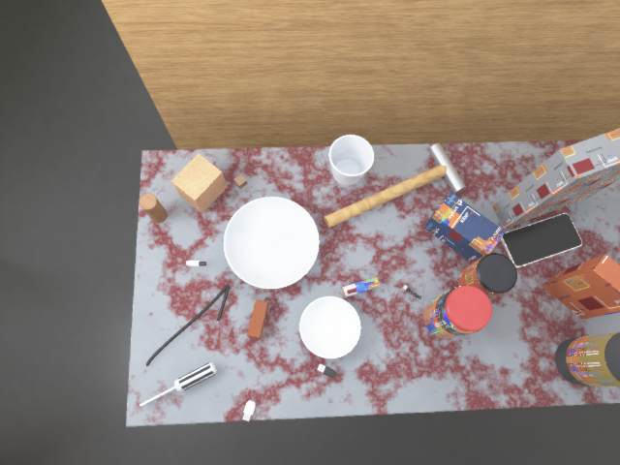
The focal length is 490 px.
[request] Could you estimate how far the can @ (x=490, y=274) is from the camera?
(a) 34.0 in
(b) 8.6 in
(c) 17.1 in
(d) 4.3 in
[reply] (a) 34.0 in
[request] If I'm looking through this camera, how far away is the cup @ (x=350, y=159)?
(a) 24.1 in
(b) 40.6 in
(c) 8.4 in
(d) 14.3 in
[reply] (b) 40.6 in
[request] Estimate the distance that separates the box @ (x=200, y=183) and the can @ (x=490, y=274).
(a) 22.1 in
(b) 92.0 in
(c) 57.2 in
(d) 35.5 in
[reply] (a) 22.1 in
[request] Please compute the straight-line distance between the cup @ (x=350, y=159) and pixel (x=497, y=246).
(a) 29.7 in
(b) 136.3 in
(c) 63.6 in
(d) 13.9 in
[reply] (d) 13.9 in
[request] Calculate the distance from pixel (x=137, y=23) to pixel (x=294, y=260).
(a) 35.0 in
(b) 21.1 in
[reply] (b) 21.1 in
[request] Find out if the box @ (x=200, y=183) is farther than 20 in from the camera
(a) No
(b) Yes
[reply] (b) Yes
